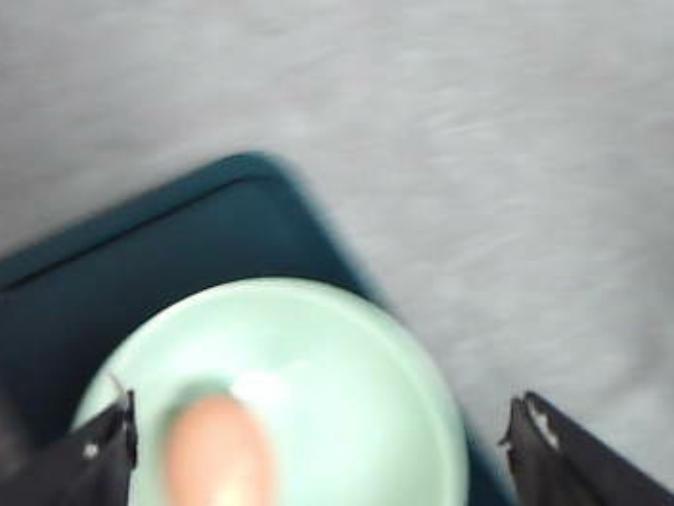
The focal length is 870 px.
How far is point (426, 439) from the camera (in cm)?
33.0
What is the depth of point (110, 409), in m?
0.12
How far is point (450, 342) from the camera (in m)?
0.41
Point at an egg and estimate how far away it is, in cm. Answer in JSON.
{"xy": [219, 449], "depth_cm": 34.4}
